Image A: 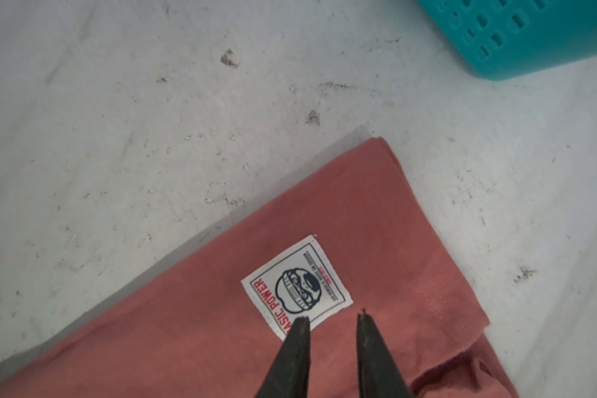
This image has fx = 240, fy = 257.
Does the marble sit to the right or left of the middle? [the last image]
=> left
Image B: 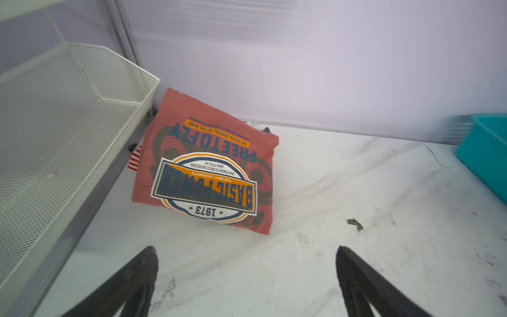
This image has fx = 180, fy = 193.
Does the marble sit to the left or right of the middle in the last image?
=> right
